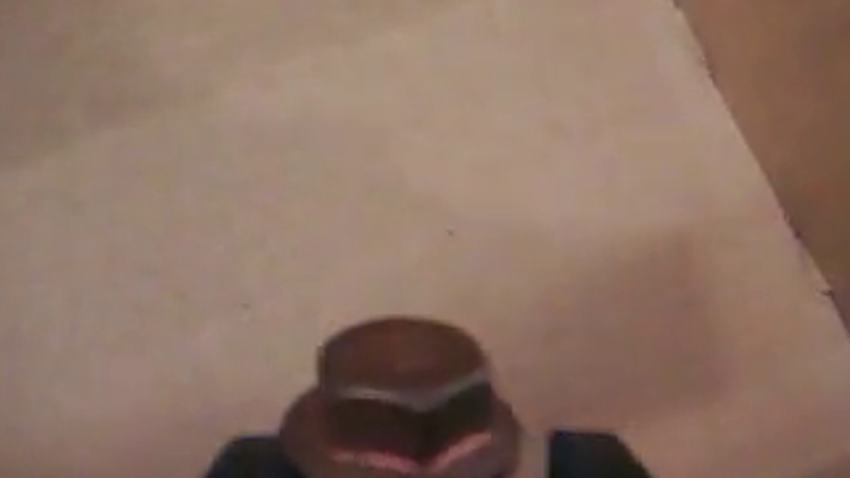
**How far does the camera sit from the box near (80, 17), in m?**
~0.193 m.

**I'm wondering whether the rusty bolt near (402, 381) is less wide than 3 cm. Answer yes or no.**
Yes.

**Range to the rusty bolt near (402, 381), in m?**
~0.100 m.

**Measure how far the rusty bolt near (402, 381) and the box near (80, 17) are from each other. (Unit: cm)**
~11.2 cm.

